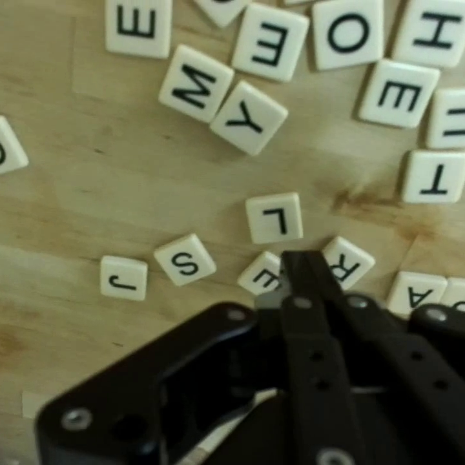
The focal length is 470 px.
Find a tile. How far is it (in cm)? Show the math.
Location: (275, 28)
Edges: (239, 34), (301, 50)
Size in pixels = sqrt((301 - 239)^2 + (50 - 34)^2) = 64 px
True size: about 1.9 cm
Distance from the camera = focal length * true size / size in pixels = 470 * 1.9 / 64 = 14.0 cm
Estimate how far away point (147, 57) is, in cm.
14.6
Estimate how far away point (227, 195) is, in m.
0.171
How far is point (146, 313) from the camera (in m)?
0.208
